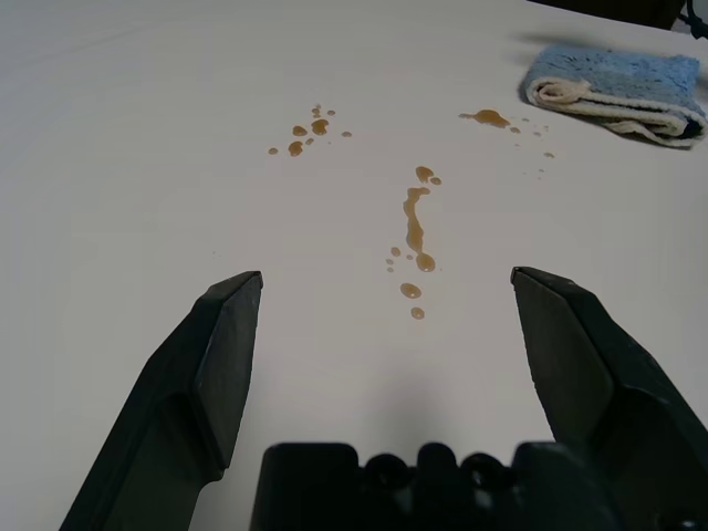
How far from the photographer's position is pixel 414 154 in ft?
1.09

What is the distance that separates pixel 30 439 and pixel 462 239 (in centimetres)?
23.0

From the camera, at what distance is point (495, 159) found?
0.34 metres

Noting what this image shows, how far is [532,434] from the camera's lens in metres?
0.18

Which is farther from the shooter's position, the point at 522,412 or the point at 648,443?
the point at 522,412

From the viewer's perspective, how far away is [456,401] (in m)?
0.19

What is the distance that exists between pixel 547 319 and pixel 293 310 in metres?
0.14

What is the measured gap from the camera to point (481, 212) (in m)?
0.29

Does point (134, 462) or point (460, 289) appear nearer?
point (134, 462)

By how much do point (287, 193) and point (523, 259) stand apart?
5.98 inches

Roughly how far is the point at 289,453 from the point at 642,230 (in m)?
0.31

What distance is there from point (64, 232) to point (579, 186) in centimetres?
33.9

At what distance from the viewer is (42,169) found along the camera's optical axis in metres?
0.27

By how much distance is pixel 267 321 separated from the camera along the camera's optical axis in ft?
0.69

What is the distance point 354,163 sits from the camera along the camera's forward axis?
0.32 metres

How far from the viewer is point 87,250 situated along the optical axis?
0.23 metres

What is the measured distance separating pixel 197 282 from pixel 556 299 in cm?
17.5

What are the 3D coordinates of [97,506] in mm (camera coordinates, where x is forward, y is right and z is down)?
(62, -37, 34)

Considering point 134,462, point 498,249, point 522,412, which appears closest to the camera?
point 134,462

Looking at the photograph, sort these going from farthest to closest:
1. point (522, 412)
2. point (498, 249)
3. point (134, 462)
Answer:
point (498, 249) > point (522, 412) > point (134, 462)

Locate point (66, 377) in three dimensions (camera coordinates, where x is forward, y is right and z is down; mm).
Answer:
(180, -119, 46)

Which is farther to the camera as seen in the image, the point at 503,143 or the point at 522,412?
the point at 503,143

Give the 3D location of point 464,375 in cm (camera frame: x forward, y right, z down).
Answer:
(20.1, 5.0, 5.0)
